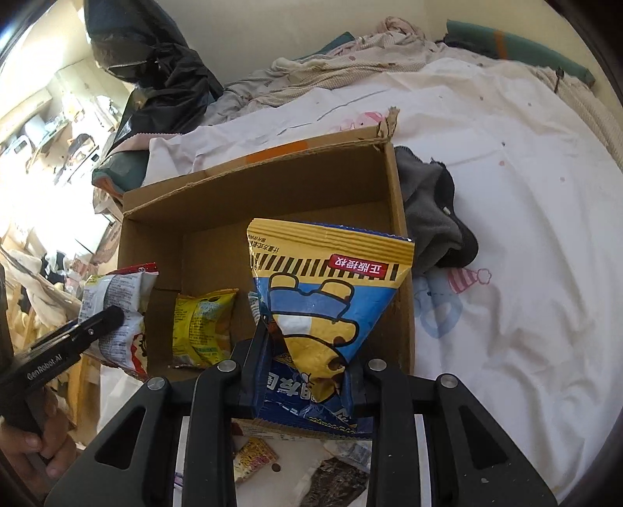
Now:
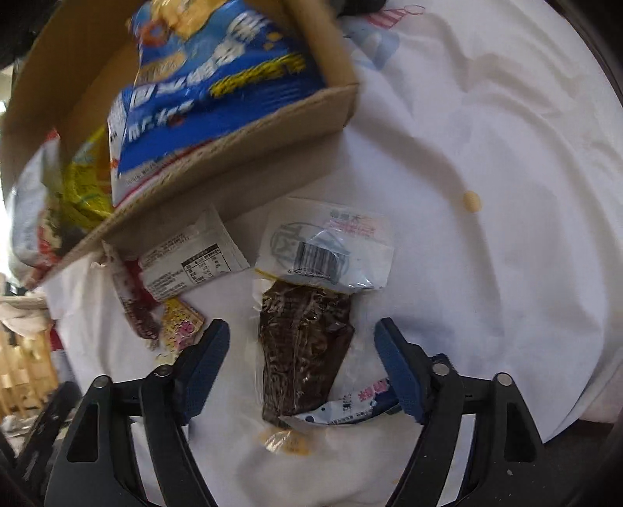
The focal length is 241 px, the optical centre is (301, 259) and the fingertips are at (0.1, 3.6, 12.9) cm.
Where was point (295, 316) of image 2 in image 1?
[337, 475]
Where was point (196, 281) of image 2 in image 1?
[282, 439]
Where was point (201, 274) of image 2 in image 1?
[287, 438]
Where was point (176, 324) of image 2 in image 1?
[255, 454]
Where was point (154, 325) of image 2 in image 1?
[235, 447]
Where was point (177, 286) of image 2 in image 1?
[266, 436]
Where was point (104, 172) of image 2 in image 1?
[221, 329]
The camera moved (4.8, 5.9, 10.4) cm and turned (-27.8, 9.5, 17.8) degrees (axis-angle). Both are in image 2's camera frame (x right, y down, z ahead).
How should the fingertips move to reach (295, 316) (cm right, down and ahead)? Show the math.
Same point in image 1: (337, 475)
Lens distortion: too large to triangulate
Depth: about 11.8 cm
Right of the camera = (x - centre x) * depth / focal length = (295 - 301) * 11.8 / 241 = -0.3 cm
Down from the camera = (y - centre y) * depth / focal length = (316 - 259) * 11.8 / 241 = 2.8 cm
Offset = (right, down, depth) - fingertips = (-0.3, 2.8, 11.8) - (0.1, 3.6, 12.9) = (-0.4, -0.8, -1.1) cm
Between the fingers? maybe
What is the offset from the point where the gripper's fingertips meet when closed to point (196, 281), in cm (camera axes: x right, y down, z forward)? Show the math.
Same point in image 1: (282, 439)
Lens distortion: too large to triangulate
Depth: about 13.8 cm
Right of the camera: about -6.5 cm
Down from the camera: about 1.3 cm
Offset = (right, down, depth) - fingertips = (-6.5, 1.3, 13.8) - (0.1, 3.6, 12.9) = (-6.6, -2.3, 0.9) cm
Between the fingers? no
